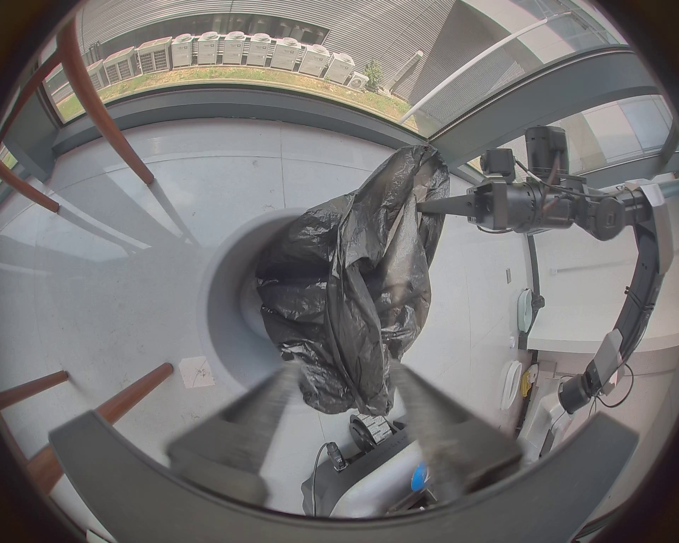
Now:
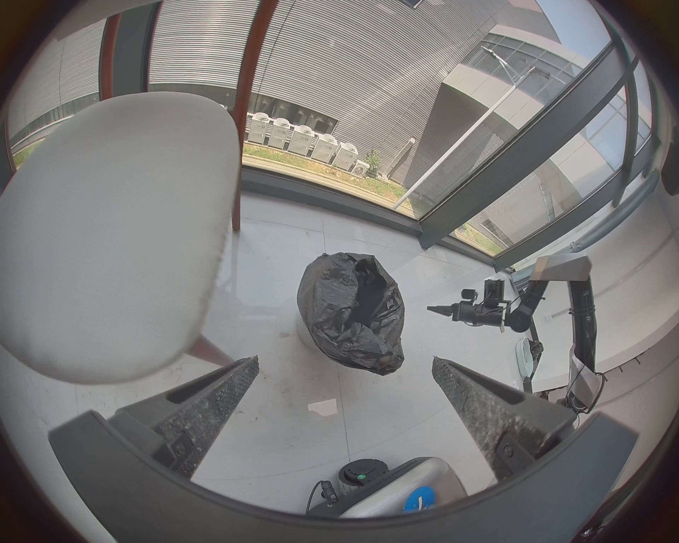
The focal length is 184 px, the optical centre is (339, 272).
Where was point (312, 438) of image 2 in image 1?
[292, 422]
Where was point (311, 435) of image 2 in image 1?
[291, 419]
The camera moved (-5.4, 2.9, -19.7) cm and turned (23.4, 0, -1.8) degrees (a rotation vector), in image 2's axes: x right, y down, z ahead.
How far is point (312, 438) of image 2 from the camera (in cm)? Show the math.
In image 1: (292, 422)
Lens distortion: too large to triangulate
Depth ~ 38.5 cm
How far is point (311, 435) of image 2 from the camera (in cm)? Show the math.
In image 1: (291, 419)
Lens distortion: too large to triangulate
Depth ~ 38.8 cm
